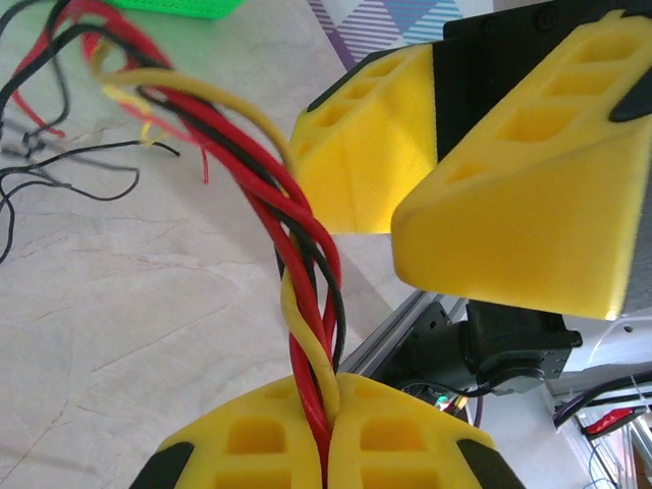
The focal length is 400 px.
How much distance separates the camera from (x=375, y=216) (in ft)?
0.379

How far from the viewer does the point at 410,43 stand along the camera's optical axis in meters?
0.638

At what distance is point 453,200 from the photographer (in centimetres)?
6.1

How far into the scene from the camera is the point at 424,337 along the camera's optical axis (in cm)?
40.5

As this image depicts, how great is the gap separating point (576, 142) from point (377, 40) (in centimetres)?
69.2

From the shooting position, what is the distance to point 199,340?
0.264 metres

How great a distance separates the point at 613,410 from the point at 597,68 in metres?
0.747

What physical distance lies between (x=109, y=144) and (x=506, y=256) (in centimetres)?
28.6

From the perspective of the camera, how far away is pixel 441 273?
66 mm

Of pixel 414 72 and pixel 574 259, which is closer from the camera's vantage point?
pixel 574 259

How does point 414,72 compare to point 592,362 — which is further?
point 592,362

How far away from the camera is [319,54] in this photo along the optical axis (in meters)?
0.573

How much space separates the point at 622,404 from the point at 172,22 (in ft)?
2.543

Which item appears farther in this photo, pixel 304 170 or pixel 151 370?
pixel 151 370

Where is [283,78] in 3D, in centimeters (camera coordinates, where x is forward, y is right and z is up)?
(47.5, -4.3, 19.9)

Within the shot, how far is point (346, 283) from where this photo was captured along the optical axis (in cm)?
40.0

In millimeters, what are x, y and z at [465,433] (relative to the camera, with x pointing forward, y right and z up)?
(65, 24, -31)
